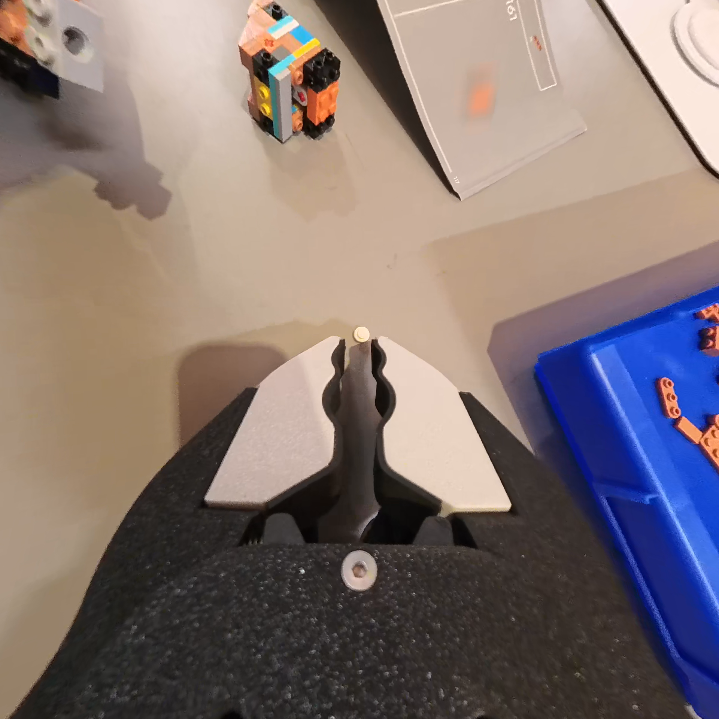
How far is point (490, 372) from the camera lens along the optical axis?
0.548ft

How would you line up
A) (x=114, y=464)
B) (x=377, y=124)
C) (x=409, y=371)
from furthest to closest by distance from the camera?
1. (x=377, y=124)
2. (x=114, y=464)
3. (x=409, y=371)

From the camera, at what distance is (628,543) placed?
13.1 cm

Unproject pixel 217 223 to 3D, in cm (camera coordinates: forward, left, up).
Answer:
(15.3, 7.2, 6.9)

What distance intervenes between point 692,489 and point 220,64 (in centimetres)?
36.2

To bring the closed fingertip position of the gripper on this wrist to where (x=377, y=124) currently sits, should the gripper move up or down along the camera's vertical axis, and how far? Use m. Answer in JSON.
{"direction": "up", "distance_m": 0.135}

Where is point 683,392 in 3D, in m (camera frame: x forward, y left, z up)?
(0.185, -0.198, -0.020)

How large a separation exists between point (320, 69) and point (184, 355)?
0.147 meters

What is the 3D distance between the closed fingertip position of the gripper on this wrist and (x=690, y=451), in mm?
208

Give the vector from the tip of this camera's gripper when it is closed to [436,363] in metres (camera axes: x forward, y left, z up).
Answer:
(0.017, -0.041, -0.011)

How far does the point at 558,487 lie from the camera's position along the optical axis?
0.223ft

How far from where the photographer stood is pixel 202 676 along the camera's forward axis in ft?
0.129

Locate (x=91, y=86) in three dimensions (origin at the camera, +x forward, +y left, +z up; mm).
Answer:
(81, 72, 73)

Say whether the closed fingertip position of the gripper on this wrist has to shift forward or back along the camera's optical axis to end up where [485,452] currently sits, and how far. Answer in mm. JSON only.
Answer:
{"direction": "back", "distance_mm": 69}

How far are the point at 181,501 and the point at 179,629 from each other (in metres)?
0.025

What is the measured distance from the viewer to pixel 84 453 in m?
0.124

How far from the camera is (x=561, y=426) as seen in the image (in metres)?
0.165

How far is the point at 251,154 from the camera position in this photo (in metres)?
0.164

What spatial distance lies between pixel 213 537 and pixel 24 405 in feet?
0.421

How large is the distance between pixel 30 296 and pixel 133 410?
6.7 centimetres

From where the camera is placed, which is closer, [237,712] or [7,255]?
[237,712]

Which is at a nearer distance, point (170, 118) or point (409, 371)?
point (409, 371)

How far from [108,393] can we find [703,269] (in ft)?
1.213

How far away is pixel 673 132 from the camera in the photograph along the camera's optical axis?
23.6 cm

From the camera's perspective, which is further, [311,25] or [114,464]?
[311,25]

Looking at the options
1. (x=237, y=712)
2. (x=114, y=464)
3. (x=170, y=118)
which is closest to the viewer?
(x=237, y=712)

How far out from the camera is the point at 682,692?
0.490ft
